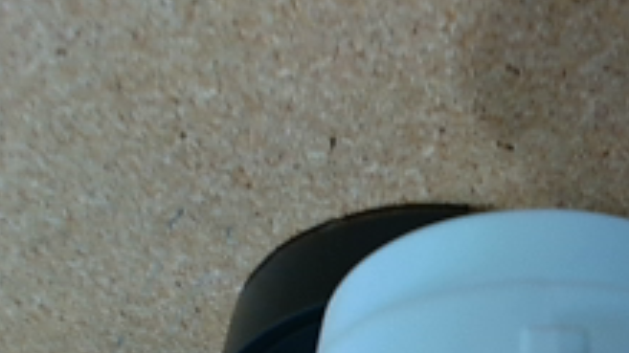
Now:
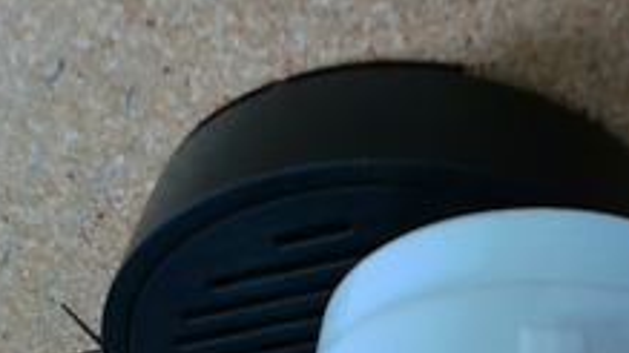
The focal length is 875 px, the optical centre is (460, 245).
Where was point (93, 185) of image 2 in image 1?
[194, 289]
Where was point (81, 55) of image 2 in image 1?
[195, 206]
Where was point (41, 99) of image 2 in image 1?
[162, 234]
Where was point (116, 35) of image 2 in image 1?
[222, 193]
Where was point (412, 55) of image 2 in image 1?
[432, 200]
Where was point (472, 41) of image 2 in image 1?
[475, 191]
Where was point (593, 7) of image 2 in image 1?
[559, 169]
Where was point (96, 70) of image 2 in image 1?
[205, 215]
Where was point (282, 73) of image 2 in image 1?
[340, 213]
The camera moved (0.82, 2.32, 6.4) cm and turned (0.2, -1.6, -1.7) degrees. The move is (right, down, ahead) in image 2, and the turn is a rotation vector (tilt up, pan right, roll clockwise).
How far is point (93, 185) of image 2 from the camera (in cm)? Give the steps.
In image 1: (194, 289)
Lens distortion: small
With the camera's turn undone = (194, 289) rotated by (-0.2, 1.6, 1.7) degrees = (219, 284)
Shift in x = 219 − 93 = 126 px
Pixels from centre = 219 − 460 = -241 px
Depth = (focal length × move right − pixels from centre × move ahead) / shift = (875 × 0.82 − (-241) × 6.4) / 126 = (717.5 − (-1542.4)) / 126 = 2259.9 / 126 = 17.9 cm
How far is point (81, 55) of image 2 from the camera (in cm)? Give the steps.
In image 1: (195, 206)
Lens distortion: small
With the camera's turn undone = (195, 206) rotated by (-0.2, 1.6, 1.7) degrees = (223, 202)
Shift in y = 202 − 55 = 147 px
Pixels from centre = 202 − 245 = -43 px
Depth = (focal length × move down − pixels from centre × move ahead) / shift = (875 × 2.32 − (-43) × 6.4) / 147 = (2030 − (-275.2)) / 147 = 2305.2 / 147 = 15.7 cm
